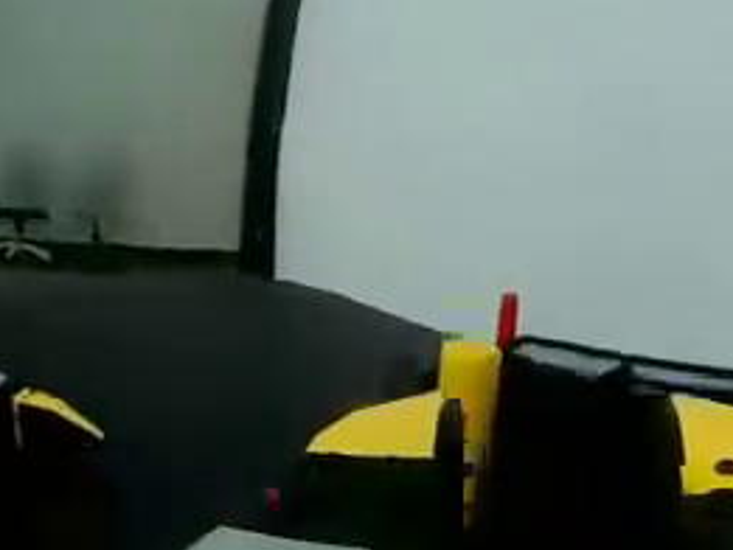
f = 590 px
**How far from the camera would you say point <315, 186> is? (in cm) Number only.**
95.0

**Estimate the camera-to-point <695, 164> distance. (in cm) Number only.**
48.5

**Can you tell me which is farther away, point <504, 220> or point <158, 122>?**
point <158, 122>

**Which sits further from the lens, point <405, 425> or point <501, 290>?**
point <501, 290>

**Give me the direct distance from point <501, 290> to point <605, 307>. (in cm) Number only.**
13.6

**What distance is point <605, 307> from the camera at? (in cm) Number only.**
57.6

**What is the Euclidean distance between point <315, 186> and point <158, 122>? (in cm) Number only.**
29.0

